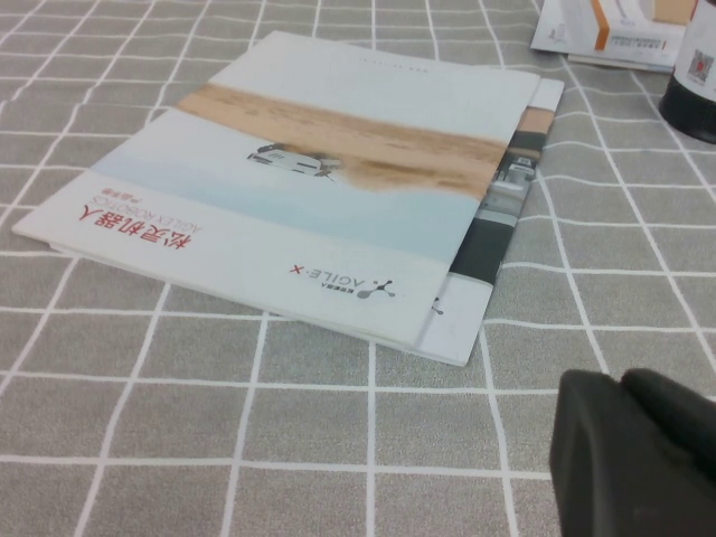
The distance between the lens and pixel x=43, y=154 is 41.2 cm.
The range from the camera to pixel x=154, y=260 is 32.7 cm.
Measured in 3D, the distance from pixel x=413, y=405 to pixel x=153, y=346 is 11.4 cm.
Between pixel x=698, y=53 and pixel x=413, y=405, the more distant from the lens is pixel x=698, y=53.
